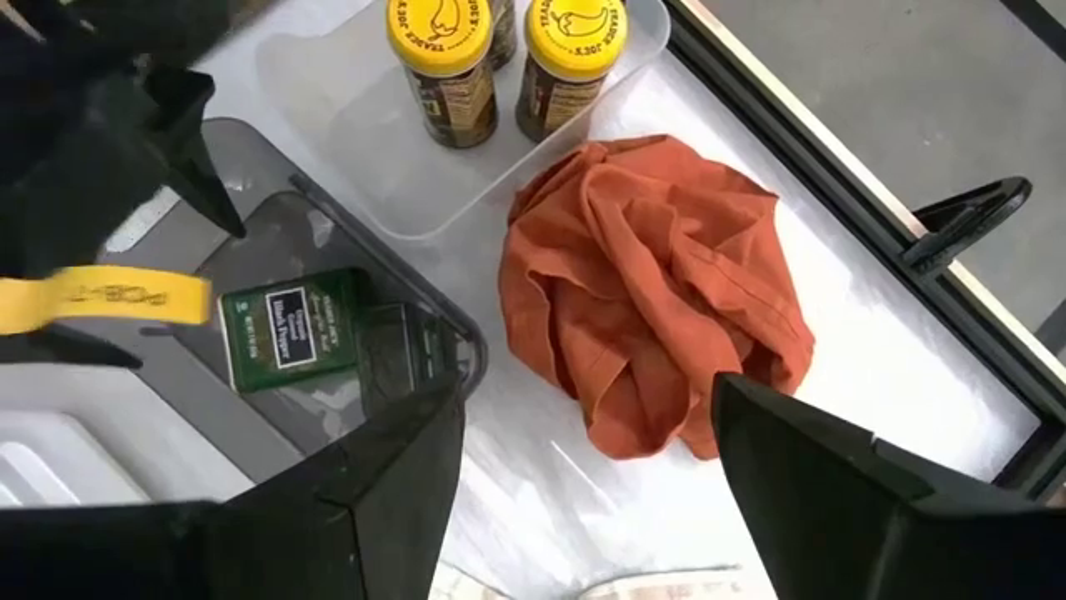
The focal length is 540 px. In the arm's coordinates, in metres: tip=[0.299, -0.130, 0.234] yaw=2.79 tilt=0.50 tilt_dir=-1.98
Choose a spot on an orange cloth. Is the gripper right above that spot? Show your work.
Orange cloth: pixel (667, 284)
Where the gripper would land: (552, 385)
Offset right in the picture ≈ 0.065 m
Offset up in the picture ≈ 0.057 m
Picture right, in the arm's axes = (cos(yaw), sin(yaw)) = (cos(2.79), sin(2.79)) = (-0.939, 0.344)
Picture up, in the arm's axes = (-sin(yaw), cos(yaw)) = (-0.344, -0.939)
Move = offset right · picture right + offset up · picture up = 0.065 · (-0.939, 0.344) + 0.057 · (-0.344, -0.939) = (-0.081, -0.031) m
Goal = tip + move = (0.299, -0.130) + (-0.081, -0.031) = (0.218, -0.161) m
Length of the move = √((-0.081)² + (-0.031)²) = 0.087 m
Lined up (within 0.02 m)? 0.087 ≥ 0.02, so no
